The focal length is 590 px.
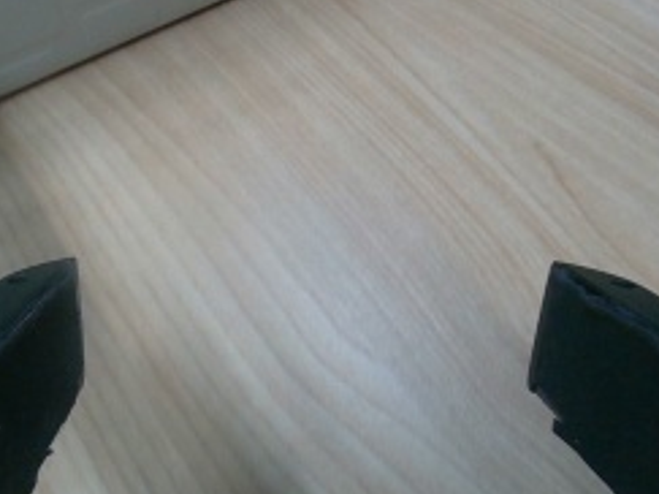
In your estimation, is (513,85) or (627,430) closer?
(627,430)

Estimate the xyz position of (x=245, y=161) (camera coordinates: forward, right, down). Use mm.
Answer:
(199, -29, -29)

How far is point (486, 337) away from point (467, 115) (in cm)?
8.8

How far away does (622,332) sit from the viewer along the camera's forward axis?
8.2cm

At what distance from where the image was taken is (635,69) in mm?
238

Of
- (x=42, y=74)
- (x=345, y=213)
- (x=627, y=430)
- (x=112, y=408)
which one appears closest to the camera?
(x=627, y=430)

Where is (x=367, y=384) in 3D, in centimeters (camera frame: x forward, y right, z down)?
(15.8, 0.9, 3.6)

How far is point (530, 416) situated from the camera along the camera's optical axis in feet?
0.513

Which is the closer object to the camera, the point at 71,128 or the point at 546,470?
the point at 546,470

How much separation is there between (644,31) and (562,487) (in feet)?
0.617

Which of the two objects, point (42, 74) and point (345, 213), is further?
point (42, 74)

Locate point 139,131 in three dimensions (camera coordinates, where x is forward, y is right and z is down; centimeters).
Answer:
(20.4, -6.8, -4.1)

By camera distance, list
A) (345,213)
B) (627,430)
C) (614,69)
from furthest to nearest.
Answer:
(614,69) → (345,213) → (627,430)

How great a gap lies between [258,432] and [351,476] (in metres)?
0.025

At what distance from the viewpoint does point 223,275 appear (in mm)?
173

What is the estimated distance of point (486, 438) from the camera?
0.152m

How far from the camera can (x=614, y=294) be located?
0.285ft

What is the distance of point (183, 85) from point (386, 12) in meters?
0.091

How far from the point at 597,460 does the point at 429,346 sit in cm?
8.0

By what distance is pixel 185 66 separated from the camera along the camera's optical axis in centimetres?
22.5

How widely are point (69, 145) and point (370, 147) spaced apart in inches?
4.13

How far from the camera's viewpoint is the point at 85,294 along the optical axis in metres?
0.166

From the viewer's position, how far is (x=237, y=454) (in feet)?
0.472
